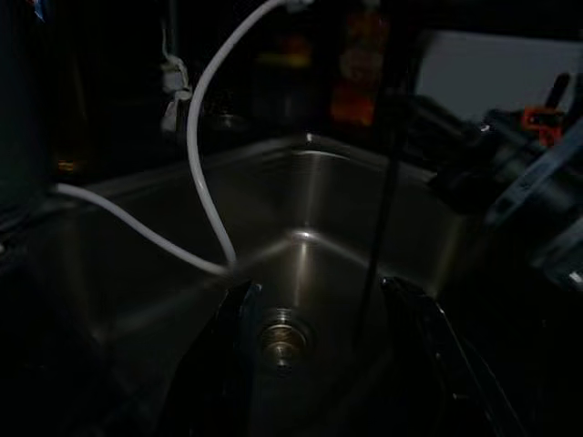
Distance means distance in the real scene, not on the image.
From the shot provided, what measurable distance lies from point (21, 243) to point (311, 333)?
38.3 centimetres

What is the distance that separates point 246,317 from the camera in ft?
0.303

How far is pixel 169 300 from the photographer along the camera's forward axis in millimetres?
531

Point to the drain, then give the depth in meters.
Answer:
[279,339], 0.539 meters

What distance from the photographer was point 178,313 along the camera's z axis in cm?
52.5

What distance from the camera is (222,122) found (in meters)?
0.609

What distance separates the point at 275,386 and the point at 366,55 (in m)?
0.580

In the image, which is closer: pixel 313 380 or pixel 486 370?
pixel 486 370

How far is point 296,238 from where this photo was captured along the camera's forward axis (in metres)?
0.707

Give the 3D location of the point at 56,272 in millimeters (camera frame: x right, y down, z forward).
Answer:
(-255, 57, 387)

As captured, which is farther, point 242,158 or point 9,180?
point 242,158

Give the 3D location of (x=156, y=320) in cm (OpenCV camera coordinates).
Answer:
(-19.3, 13.9, 50.4)

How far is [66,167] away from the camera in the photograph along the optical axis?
0.429m

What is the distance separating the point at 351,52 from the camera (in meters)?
0.678

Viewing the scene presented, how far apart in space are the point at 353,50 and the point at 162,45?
1.144ft

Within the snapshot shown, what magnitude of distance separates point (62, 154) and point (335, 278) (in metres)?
0.447

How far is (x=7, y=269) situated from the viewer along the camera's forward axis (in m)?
0.289
